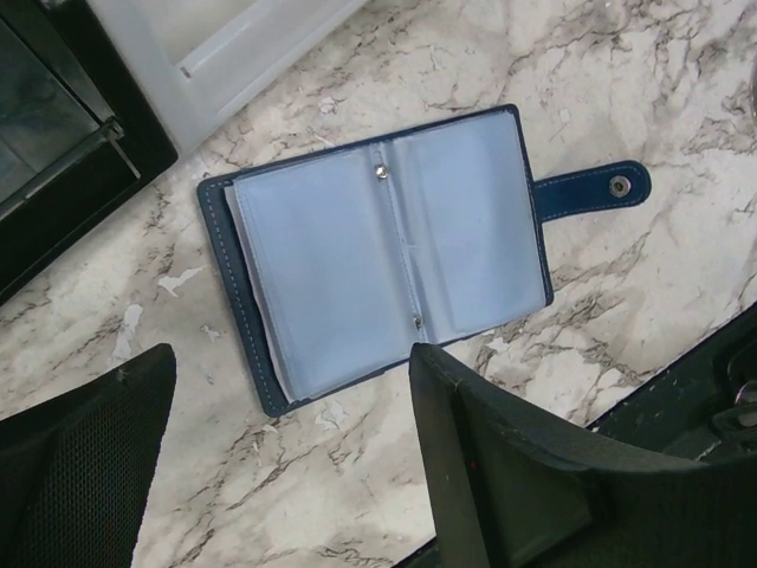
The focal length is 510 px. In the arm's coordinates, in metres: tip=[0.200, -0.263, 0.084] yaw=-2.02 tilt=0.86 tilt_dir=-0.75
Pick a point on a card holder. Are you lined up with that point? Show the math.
Card holder: pixel (428, 198)
Where the gripper would land if it went straight down: (246, 325)
Error right in the image ≈ 0.083 m
Error up in the image ≈ 0.054 m
Image right, in the arm's axes = (cos(yaw), sin(yaw)) = (cos(-2.02), sin(-2.02)) = (-0.434, -0.901)
Image up, in the arm's axes = (-sin(yaw), cos(yaw)) = (0.901, -0.434)
Move = error right · image right + error up · image up = 0.083 · (-0.434, -0.901) + 0.054 · (0.901, -0.434) = (0.013, -0.098) m
New position = tip + move = (0.200, -0.263) + (0.013, -0.098) = (0.213, -0.361) m
Length of the move = √(0.013² + (-0.098)²) = 0.099 m
Lined up (within 0.02 m)? 0.099 ≥ 0.02, so no
